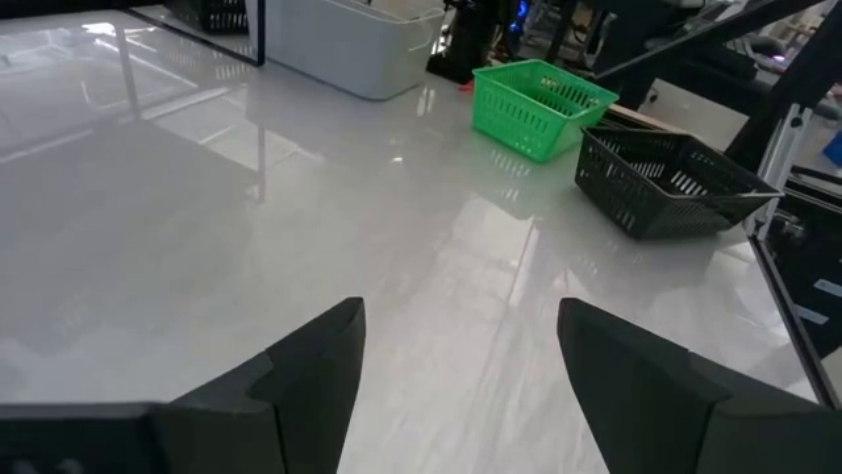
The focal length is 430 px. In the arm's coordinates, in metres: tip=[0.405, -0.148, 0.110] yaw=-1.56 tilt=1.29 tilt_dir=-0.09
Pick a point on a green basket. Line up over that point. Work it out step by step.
Green basket: pixel (538, 107)
Where the gripper would land: below the picture
Error right in the picture ≈ 0.109 m
Error up in the picture ≈ 0.314 m
Picture right, in the arm's axes = (cos(yaw), sin(yaw)) = (cos(-1.56), sin(-1.56)) = (0.011, -1.000)
Picture up, in the arm's axes = (-sin(yaw), cos(yaw)) = (1.000, 0.011)
Move = error right · picture right + error up · picture up = 0.109 · (0.011, -1.000) + 0.314 · (1.000, 0.011) = (0.315, -0.106) m
New position = tip + move = (0.405, -0.148) + (0.315, -0.106) = (0.720, -0.254) m
Distance to move = √(0.315² + (-0.106)²) = 0.332 m
Lined up before the move (within 0.02 m)? 0.332 ≥ 0.02, so no
